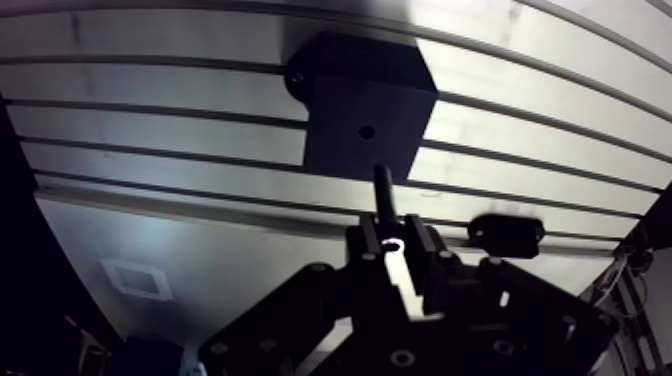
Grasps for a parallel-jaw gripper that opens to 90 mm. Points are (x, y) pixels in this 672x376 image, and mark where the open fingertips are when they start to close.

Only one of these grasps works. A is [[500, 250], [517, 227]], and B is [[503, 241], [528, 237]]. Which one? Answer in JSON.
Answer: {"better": "A", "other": "too_narrow"}

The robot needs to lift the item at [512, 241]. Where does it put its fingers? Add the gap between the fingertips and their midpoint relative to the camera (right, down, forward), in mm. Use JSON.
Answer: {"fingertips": [[508, 254], [529, 223]], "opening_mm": 56, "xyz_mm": [225, 55, 395]}

